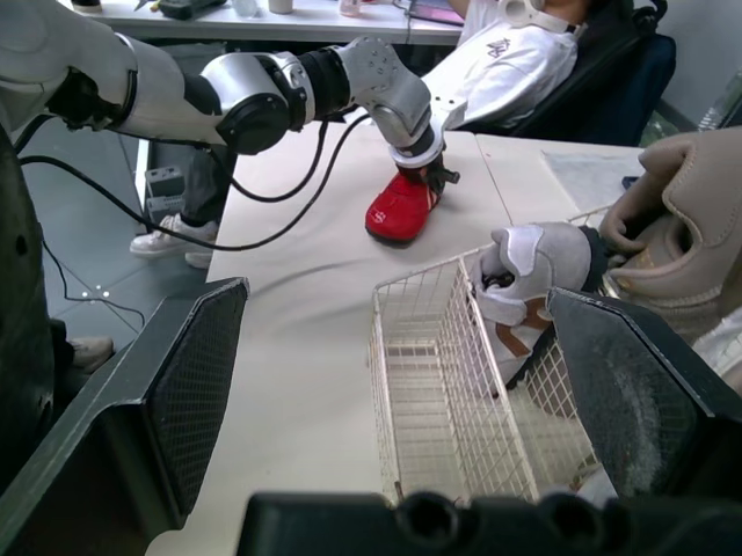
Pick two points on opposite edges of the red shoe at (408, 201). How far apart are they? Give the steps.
Physical size: about 12.2 cm
Edge pixels: (378, 240), (441, 162)
Size in pixels = sqrt((441 - 378)^2 + (240 - 162)^2) = 100 px
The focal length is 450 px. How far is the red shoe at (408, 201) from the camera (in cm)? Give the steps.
Distance = focal length * physical size / size in pixels = 450 * 12.2 / 100 = 54.9 cm
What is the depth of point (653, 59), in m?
0.84
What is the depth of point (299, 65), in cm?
37.4
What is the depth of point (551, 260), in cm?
27.9
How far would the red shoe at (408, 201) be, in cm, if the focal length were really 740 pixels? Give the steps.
Distance = focal length * physical size / size in pixels = 740 * 12.2 / 100 = 90.3 cm
